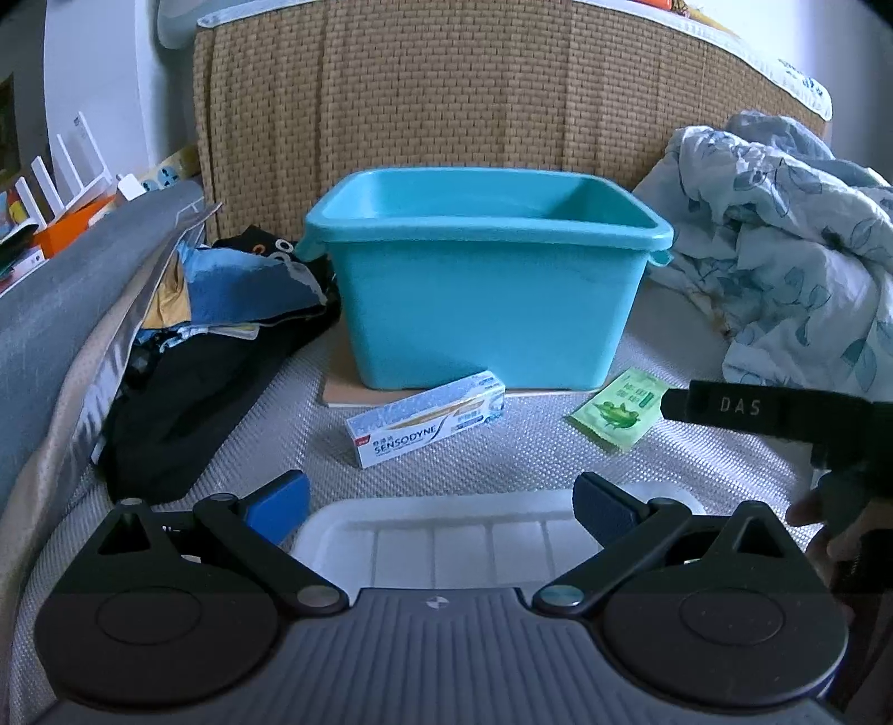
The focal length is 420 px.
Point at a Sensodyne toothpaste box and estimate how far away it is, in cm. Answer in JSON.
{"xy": [427, 419], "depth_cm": 29.2}
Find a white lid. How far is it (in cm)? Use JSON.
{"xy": [447, 536], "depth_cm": 22.8}
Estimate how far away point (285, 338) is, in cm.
39.1
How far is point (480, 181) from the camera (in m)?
0.380
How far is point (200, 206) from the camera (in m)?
0.486
